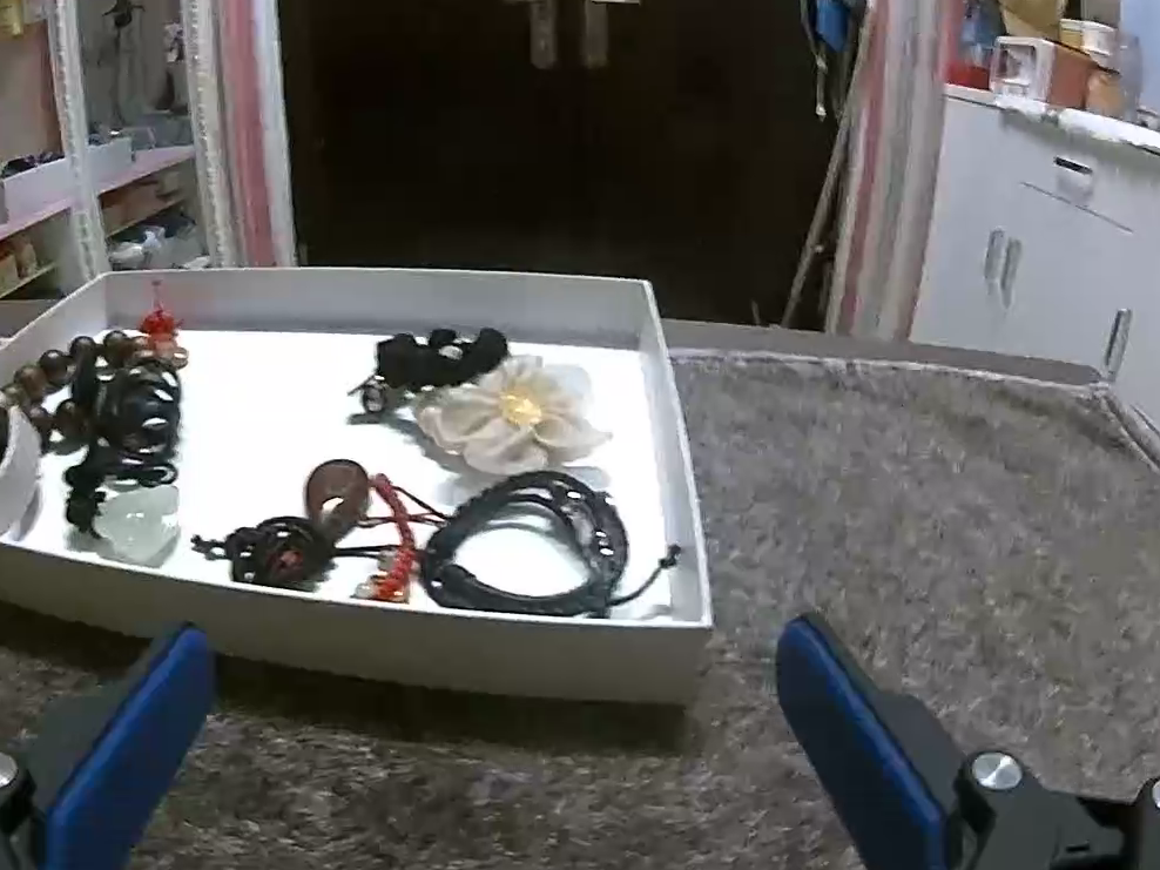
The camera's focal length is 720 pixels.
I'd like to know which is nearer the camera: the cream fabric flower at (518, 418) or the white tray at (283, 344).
Comparing the cream fabric flower at (518, 418) and the white tray at (283, 344), the smaller distance from the camera belongs to the cream fabric flower.
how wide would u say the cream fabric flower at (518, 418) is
The cream fabric flower at (518, 418) has a width of 6.5cm.
